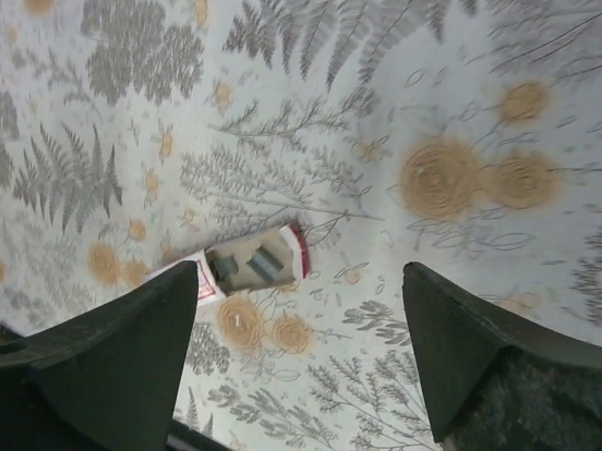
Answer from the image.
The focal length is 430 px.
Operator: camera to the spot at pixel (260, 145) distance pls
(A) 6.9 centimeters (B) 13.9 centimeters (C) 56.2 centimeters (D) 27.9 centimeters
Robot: D
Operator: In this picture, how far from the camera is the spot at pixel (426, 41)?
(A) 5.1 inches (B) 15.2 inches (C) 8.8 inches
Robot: C
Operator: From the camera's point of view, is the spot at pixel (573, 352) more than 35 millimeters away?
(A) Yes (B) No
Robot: A
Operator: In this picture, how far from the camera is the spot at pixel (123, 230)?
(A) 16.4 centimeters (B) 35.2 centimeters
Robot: B
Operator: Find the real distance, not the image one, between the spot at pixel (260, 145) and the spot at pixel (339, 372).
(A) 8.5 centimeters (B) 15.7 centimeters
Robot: B
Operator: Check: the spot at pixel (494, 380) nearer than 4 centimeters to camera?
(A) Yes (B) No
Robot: B
